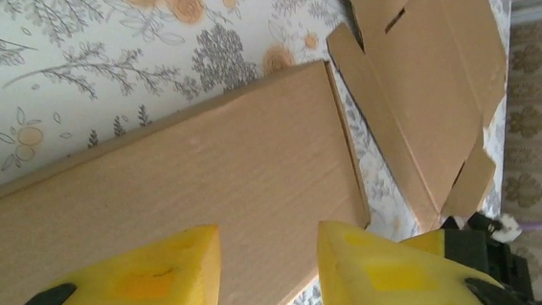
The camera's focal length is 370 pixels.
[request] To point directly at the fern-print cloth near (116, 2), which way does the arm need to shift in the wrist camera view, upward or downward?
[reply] up
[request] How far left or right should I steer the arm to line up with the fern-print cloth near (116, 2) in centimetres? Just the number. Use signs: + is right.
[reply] -10.5
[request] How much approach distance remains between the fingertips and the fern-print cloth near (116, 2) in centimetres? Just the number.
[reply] 19.5
